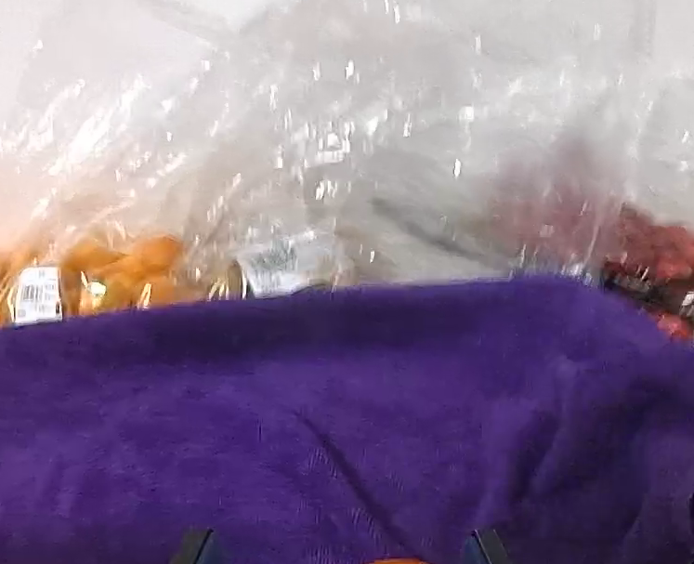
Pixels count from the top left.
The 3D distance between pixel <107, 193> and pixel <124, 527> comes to 20.7 centimeters.
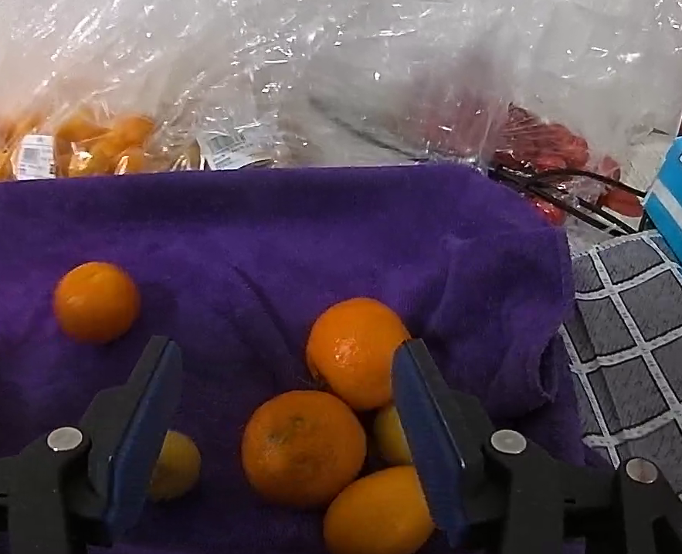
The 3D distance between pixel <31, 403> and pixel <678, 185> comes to 35.4 centimeters.
